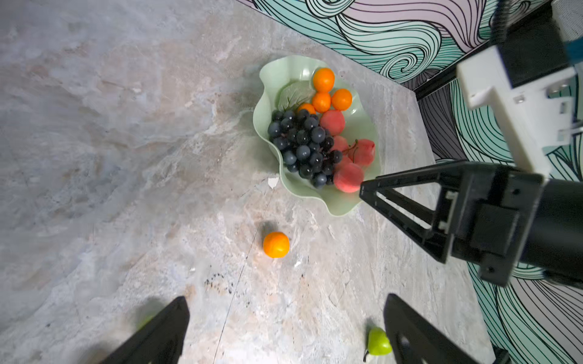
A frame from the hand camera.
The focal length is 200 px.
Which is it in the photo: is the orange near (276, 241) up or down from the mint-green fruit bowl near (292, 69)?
down
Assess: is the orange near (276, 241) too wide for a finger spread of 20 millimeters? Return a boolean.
true
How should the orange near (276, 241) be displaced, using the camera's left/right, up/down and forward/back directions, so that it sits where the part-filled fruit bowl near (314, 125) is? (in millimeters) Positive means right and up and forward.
(48, 134, 18)
